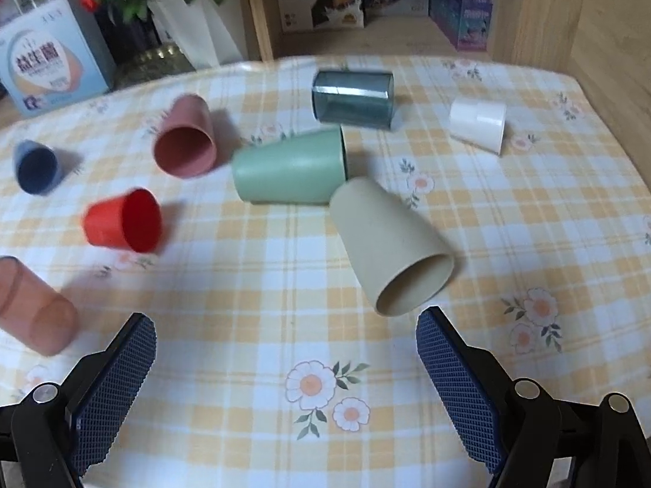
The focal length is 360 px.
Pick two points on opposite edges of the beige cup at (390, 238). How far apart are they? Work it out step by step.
Physical span ≈ 6.5 cm
Endpoints: (350, 263), (423, 218)
Span in pixels = √((423 - 350)² + (263 - 218)²) = 86 px
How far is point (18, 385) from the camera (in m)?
0.267
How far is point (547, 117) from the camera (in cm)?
39.6
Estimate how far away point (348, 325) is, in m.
0.275
